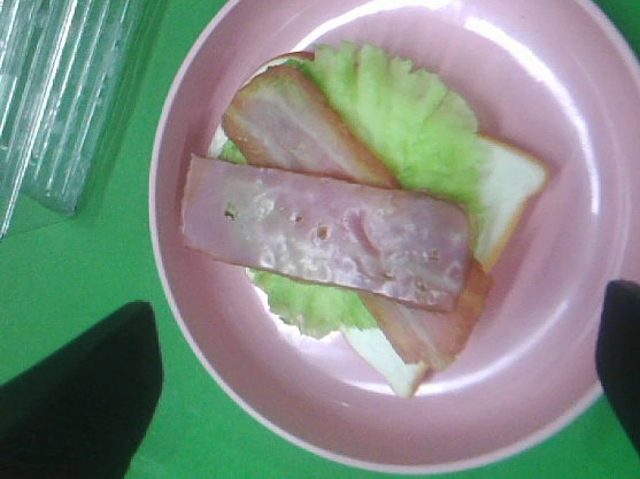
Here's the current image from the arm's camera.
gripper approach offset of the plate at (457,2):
14.0 centimeters
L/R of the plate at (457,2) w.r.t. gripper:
right
